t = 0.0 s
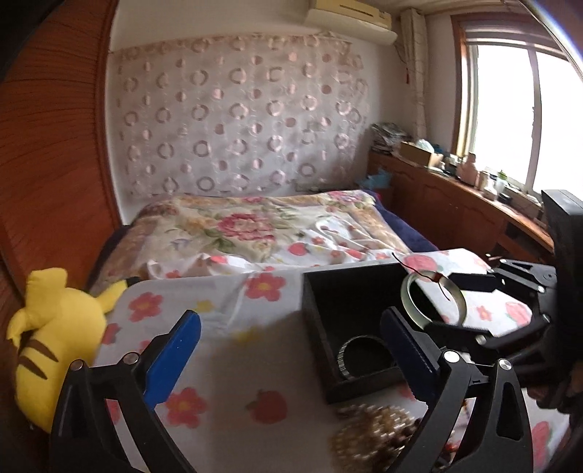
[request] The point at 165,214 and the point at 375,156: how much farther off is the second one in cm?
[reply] About 93.9cm.
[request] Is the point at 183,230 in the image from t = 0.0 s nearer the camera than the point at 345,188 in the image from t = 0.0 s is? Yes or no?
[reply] yes
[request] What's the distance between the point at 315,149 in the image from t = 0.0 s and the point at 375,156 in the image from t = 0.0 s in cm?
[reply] It comes to 60.2cm.
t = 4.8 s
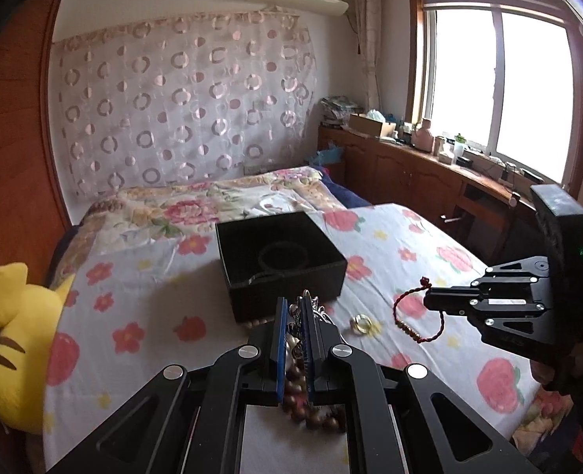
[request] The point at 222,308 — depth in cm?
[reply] It's 26.3cm away.
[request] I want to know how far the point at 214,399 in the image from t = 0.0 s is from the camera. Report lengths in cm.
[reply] 16.4cm or so.
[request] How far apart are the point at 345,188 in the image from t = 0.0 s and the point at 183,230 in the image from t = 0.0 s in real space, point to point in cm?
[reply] Looks like 165.5cm.
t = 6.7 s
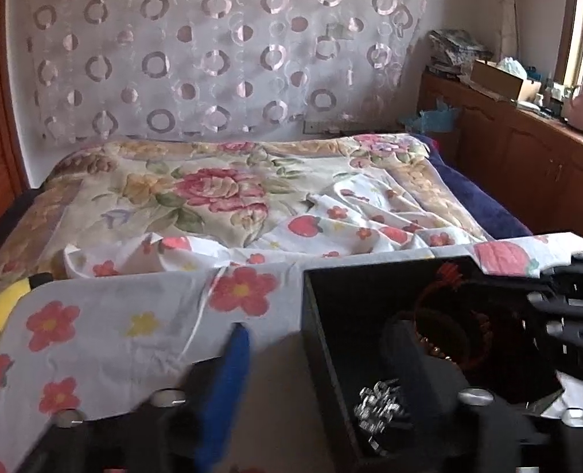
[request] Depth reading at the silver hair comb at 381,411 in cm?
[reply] 17.3cm, roughly.
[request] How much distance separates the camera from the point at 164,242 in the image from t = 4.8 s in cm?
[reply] Depth: 36.5cm.
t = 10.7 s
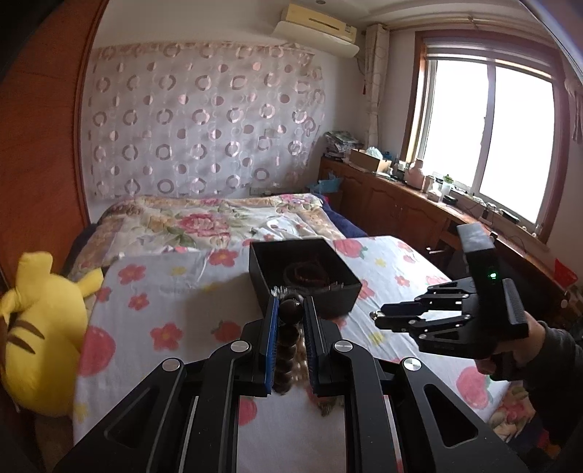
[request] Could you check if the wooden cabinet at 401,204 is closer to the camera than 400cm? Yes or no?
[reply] yes
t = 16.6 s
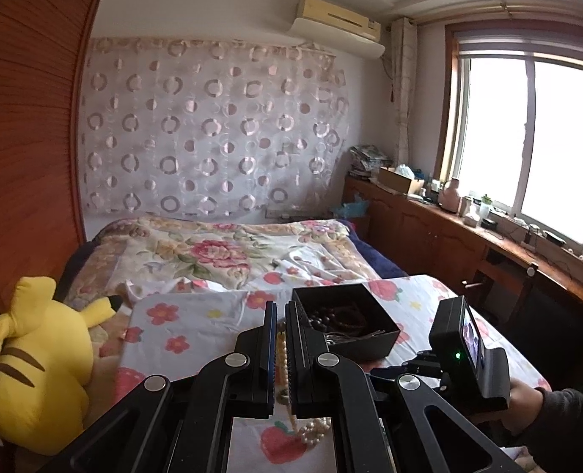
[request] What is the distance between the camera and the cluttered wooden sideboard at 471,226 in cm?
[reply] 135.9cm from the camera.
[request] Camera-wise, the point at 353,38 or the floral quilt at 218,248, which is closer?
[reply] I'd say the floral quilt at 218,248.
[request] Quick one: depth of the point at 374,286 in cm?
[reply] About 53.8cm.
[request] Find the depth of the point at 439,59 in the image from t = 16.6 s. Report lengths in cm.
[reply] 162.9cm, roughly.
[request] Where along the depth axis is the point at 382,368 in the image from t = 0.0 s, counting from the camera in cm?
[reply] The depth is 19.1cm.
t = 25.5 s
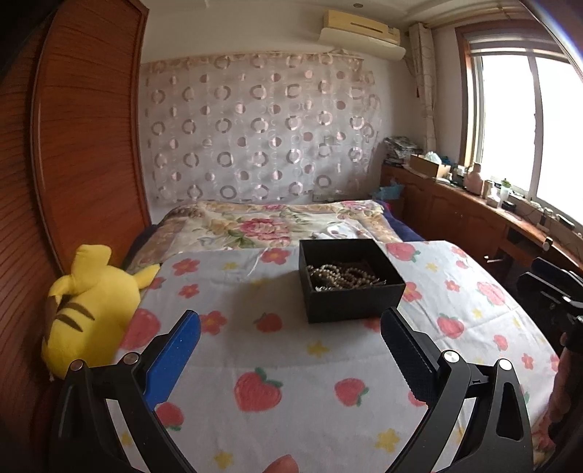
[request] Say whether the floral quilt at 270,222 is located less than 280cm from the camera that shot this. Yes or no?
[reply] yes
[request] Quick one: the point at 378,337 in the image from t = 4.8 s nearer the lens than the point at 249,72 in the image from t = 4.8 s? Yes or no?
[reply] yes
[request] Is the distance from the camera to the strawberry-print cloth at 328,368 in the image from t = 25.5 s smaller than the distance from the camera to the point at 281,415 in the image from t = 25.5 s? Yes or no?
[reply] no
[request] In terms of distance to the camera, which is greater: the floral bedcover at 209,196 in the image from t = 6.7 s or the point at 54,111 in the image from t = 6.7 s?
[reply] The point at 54,111 in the image from t = 6.7 s is the farther one.
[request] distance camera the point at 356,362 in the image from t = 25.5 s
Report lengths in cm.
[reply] Maybe 22.5cm.
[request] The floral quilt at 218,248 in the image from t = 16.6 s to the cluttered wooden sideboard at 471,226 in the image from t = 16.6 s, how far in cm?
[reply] Looks like 149.8cm.
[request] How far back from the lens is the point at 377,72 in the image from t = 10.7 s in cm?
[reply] 162.6cm or so.
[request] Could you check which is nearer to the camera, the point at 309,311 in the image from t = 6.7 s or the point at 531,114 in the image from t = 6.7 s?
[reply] Should be the point at 309,311 in the image from t = 6.7 s.
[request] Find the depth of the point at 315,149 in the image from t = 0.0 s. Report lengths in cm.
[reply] About 191.5cm.
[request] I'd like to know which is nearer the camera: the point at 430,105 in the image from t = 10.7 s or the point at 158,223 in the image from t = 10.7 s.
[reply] I'd say the point at 158,223 in the image from t = 10.7 s.
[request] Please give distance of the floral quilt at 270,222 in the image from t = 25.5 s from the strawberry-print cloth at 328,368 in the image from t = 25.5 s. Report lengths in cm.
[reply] About 108.6cm.
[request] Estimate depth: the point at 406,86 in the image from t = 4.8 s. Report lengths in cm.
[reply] Depth: 161.0cm.
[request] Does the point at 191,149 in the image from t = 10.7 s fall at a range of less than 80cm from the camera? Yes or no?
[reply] no
